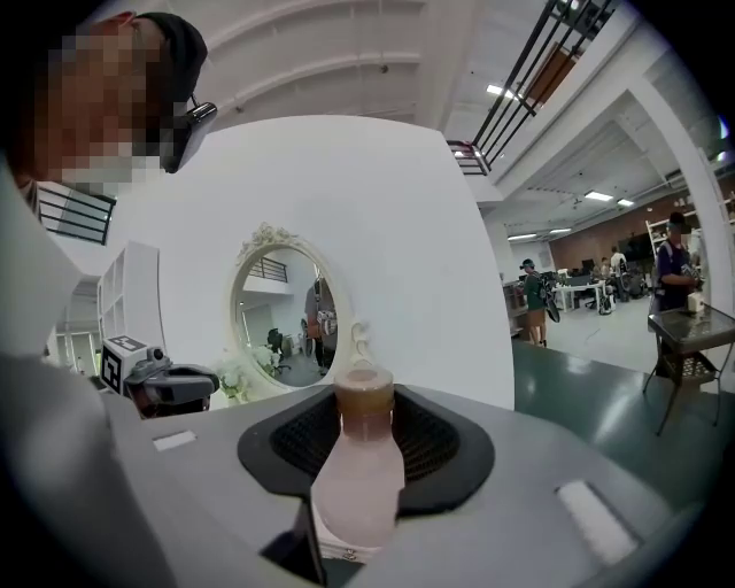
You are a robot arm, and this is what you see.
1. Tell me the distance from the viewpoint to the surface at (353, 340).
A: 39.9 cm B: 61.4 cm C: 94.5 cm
B
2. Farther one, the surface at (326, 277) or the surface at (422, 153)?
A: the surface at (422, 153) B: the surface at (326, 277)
A
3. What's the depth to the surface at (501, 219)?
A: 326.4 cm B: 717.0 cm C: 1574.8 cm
A
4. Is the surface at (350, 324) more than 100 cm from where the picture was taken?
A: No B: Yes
A
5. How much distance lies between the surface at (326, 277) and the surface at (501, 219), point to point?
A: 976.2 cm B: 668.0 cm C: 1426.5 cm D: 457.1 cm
D
